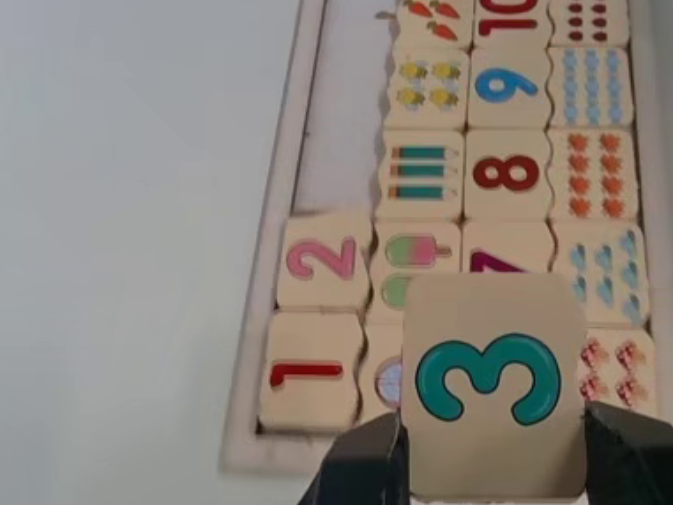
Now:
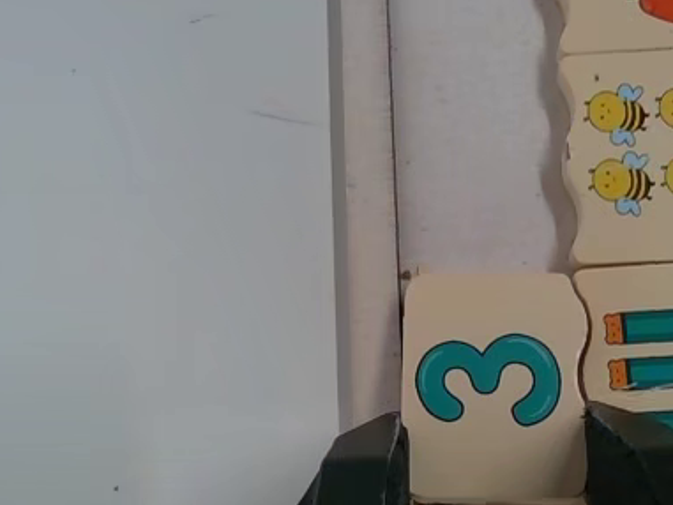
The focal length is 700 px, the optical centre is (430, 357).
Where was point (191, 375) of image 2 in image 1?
[196, 163]
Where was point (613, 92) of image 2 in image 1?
[414, 63]
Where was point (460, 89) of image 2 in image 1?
[345, 59]
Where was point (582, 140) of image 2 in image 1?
[396, 81]
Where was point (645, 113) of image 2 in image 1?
[426, 71]
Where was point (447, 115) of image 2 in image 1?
[337, 69]
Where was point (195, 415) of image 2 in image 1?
[194, 179]
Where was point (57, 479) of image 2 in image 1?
[122, 201]
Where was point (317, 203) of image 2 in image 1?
[270, 99]
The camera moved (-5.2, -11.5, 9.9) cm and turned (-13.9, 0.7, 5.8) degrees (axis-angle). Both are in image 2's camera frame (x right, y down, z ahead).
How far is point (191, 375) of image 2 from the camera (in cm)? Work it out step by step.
Match in image 1: (196, 163)
Lens distortion: small
Corrected for the turn = (196, 163) rotated by (13.9, -0.7, -5.8) degrees = (133, -9)
Shift in y = -9 - 375 = -384 px
Pixels from centre = -9 - 357 = -366 px
Depth = (focal length * move down - pixels from centre * move ahead) / shift = (700 * (-11.5) - (-366) * 9.9) / (-384) = (-8050 - (-3623.4)) / (-384) = -4426.6 / (-384) = 11.5 cm
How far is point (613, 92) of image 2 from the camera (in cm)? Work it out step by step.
Match in image 1: (414, 63)
Lens distortion: small
Corrected for the turn = (414, 63) rotated by (13.9, -0.7, -5.8) degrees = (359, -160)
Shift in x = 359 - 613 = -254 px
Pixels from centre = 359 - 430 = -71 px
Depth = (focal length * move right - pixels from centre * move ahead) / shift = (700 * (-5.2) - (-71) * 9.9) / (-254) = (-3640 - (-702.9)) / (-254) = -2937.1 / (-254) = 11.6 cm
